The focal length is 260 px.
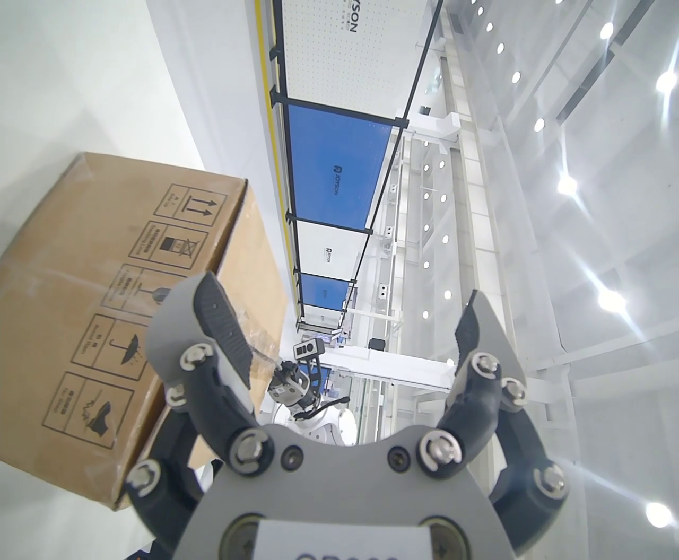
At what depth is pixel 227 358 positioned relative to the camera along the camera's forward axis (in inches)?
3.38

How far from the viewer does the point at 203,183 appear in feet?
0.703

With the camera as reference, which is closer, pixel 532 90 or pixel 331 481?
pixel 331 481

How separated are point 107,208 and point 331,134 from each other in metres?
2.518

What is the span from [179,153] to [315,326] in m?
6.144

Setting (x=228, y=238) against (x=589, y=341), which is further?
(x=589, y=341)

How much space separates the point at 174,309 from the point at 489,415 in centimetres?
10.4

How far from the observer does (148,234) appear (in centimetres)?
18.7

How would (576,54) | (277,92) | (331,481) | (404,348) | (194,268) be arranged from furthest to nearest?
(404,348)
(576,54)
(277,92)
(194,268)
(331,481)

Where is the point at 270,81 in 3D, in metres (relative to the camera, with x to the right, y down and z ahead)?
(-0.610, -1.609, 1.987)

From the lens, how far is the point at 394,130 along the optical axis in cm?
230.6

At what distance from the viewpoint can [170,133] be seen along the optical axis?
0.321 metres

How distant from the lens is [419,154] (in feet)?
24.379

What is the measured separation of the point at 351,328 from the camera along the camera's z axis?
6647 mm

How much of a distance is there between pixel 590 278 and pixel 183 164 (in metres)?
4.946

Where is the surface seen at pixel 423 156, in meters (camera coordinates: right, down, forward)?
(2.301, -3.652, 7.442)

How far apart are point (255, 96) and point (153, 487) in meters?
2.375

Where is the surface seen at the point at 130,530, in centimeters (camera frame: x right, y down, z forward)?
(-33.1, 38.4, 34.7)

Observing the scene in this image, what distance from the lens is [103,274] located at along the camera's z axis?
16.6cm

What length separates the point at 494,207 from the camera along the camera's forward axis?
212.82 inches

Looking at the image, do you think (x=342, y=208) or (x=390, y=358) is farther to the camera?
(x=390, y=358)

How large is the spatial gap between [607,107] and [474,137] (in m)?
2.798

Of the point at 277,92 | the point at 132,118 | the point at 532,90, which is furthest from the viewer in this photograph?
the point at 532,90
